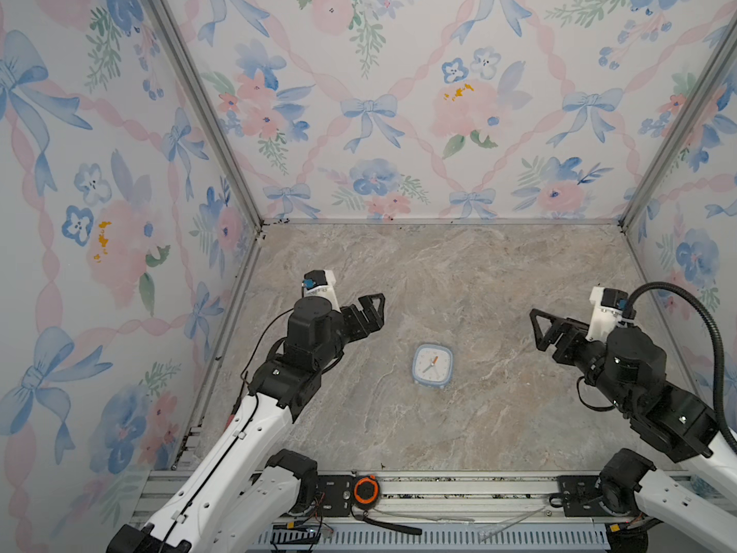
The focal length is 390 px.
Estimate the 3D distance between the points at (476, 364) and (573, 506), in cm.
33.4
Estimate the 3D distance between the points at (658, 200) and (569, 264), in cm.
31.4
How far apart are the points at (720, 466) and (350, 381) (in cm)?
68.7
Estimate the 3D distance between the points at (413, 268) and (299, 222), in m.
0.417
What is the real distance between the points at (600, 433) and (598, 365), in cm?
34.2
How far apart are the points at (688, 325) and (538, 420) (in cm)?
48.0
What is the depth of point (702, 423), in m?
0.503
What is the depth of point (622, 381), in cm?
53.5
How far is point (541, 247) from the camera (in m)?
1.178
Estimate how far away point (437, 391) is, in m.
0.893
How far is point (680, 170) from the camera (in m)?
1.035
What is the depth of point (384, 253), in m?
1.160
